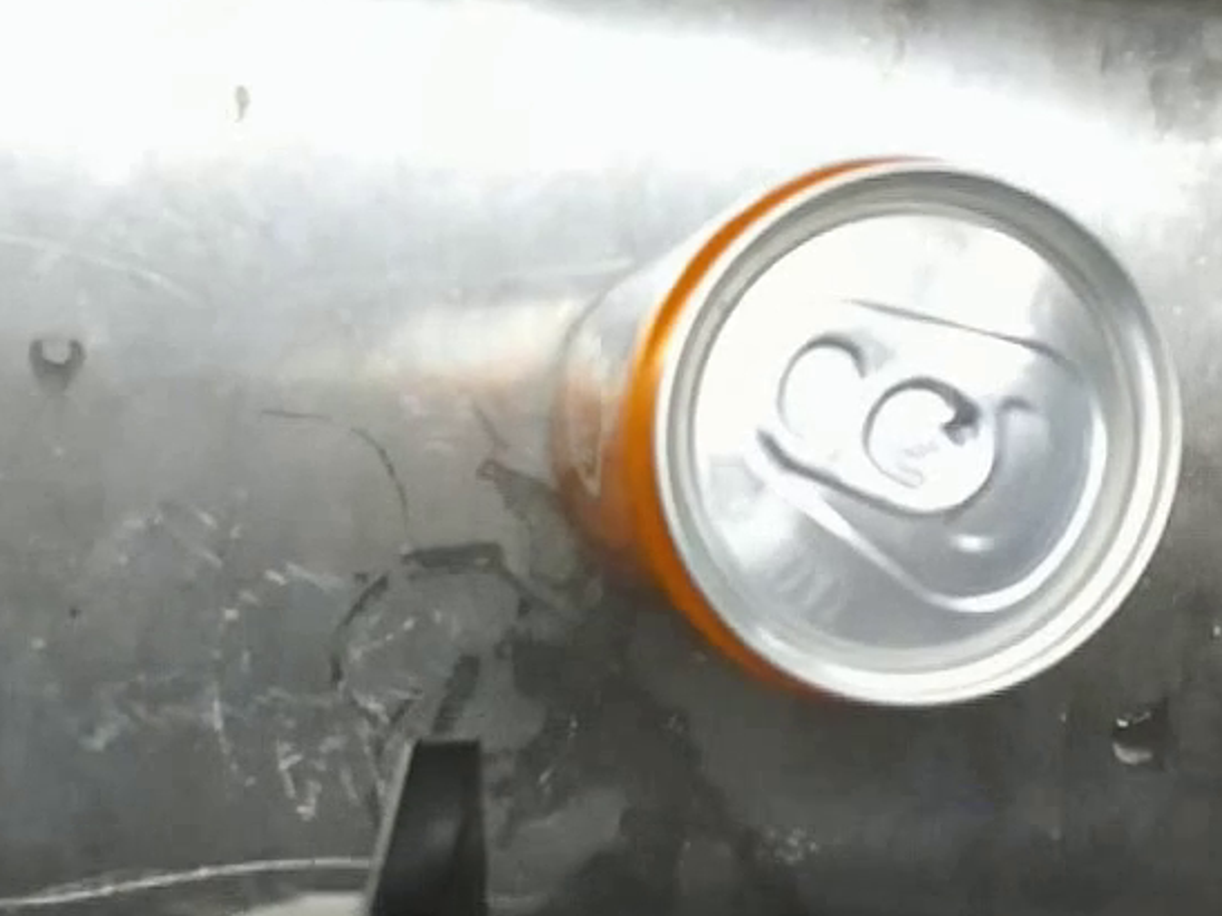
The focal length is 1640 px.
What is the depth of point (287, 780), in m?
0.257
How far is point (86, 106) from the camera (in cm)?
23.6
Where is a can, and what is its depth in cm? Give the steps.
Location: (863, 412)
Opposite edges: (737, 211), (1025, 679)
Size in pixels = sqrt((1025 - 737)^2 + (679 - 211)^2) = 550 px
Physical size: about 5.4 cm
Depth = focal length * physical size / size in pixels = 1640 * 5.4 / 550 = 16.1 cm
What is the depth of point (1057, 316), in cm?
15.9
